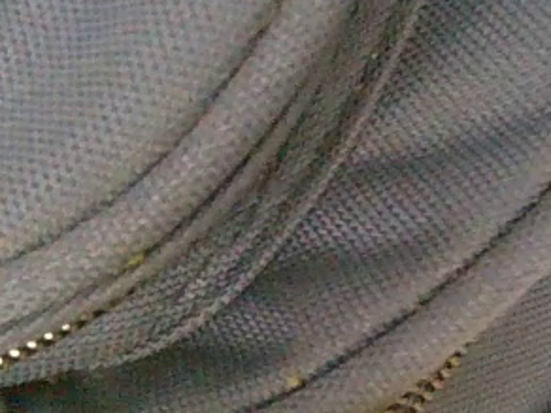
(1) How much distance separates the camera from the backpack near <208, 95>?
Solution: 6.9 cm
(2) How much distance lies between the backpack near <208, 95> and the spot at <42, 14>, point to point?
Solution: 1.7 cm
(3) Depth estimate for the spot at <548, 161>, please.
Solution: 7.6 cm
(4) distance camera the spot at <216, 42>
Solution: 6.8 cm
